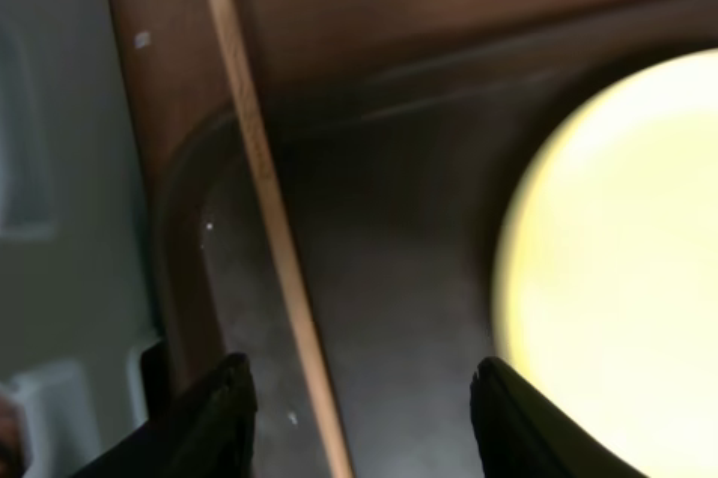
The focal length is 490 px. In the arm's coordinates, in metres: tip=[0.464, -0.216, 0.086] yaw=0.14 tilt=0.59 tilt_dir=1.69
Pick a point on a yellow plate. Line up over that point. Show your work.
Yellow plate: pixel (670, 266)
Spot straight below the gripper: (358, 331)
Gap right in the image ≈ 0.114 m
Gap up in the image ≈ 0.024 m
Image right, in the arm's axes = (cos(yaw), sin(yaw)) = (cos(0.14), sin(0.14)) = (0.990, 0.140)
Image up, in the arm's axes = (-sin(yaw), cos(yaw)) = (-0.140, 0.990)
Move = gap right × image right + gap up × image up = 0.114 × (0.990, 0.140) + 0.024 × (-0.140, 0.990) = (0.110, 0.040) m
Goal = tip + move = (0.464, -0.216) + (0.110, 0.040) = (0.574, -0.176) m
Length of the move = √(0.110² + 0.040²) = 0.117 m
Lined up before moving (within 0.02 m)? 0.117 ≥ 0.02, so no
